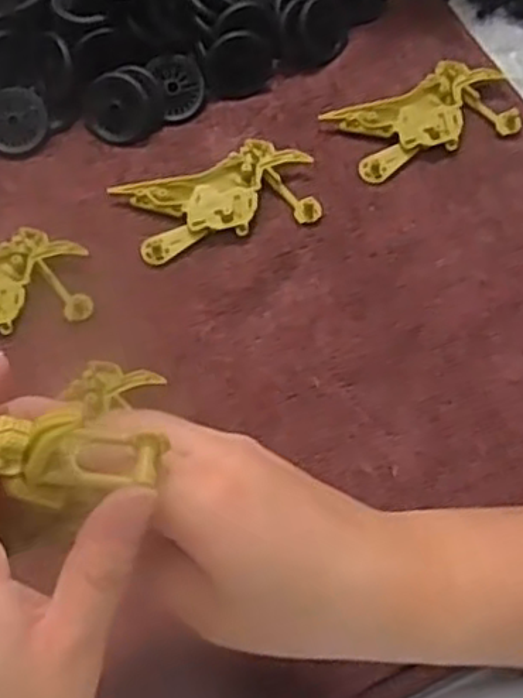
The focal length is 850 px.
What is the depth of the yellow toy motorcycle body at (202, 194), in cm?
45.6
